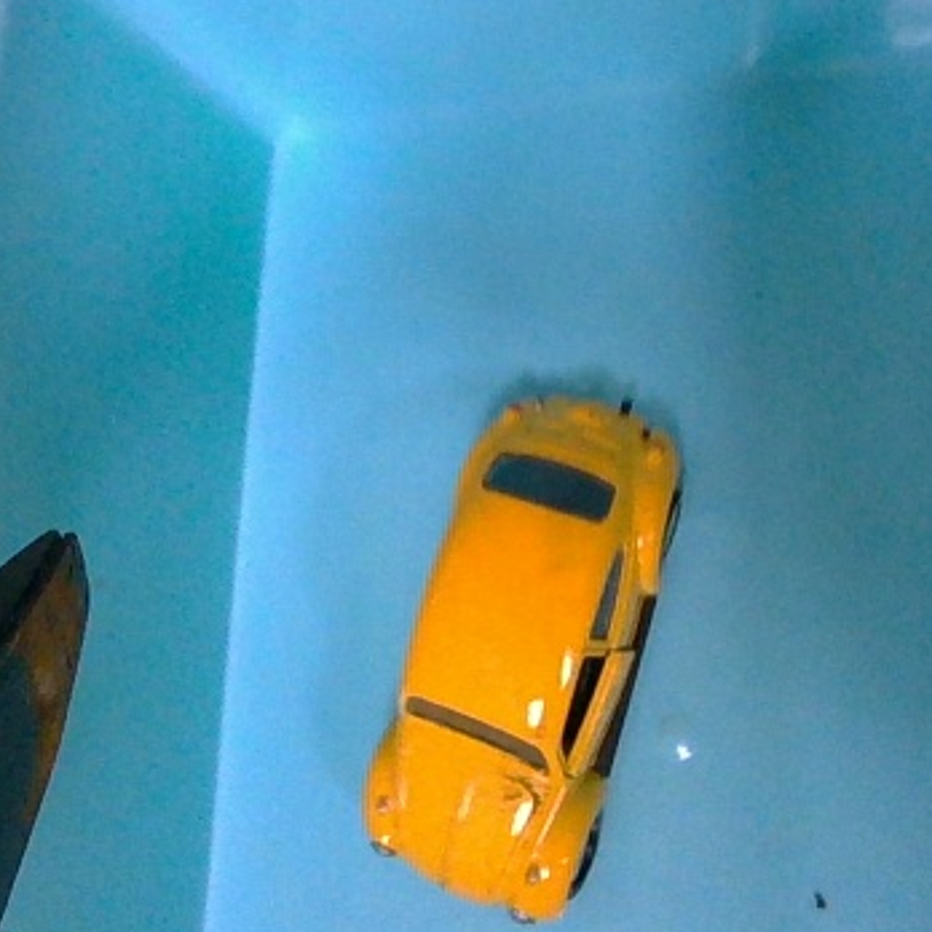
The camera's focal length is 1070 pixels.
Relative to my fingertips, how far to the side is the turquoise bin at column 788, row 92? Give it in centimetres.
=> right by 8.3 centimetres
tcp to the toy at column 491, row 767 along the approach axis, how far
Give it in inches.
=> 2.3 inches
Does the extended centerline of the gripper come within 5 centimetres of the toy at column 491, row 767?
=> no
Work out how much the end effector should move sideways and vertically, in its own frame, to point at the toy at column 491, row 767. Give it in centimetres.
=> right by 0.8 centimetres, down by 11.0 centimetres
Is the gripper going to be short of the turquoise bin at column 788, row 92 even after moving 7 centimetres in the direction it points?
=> yes
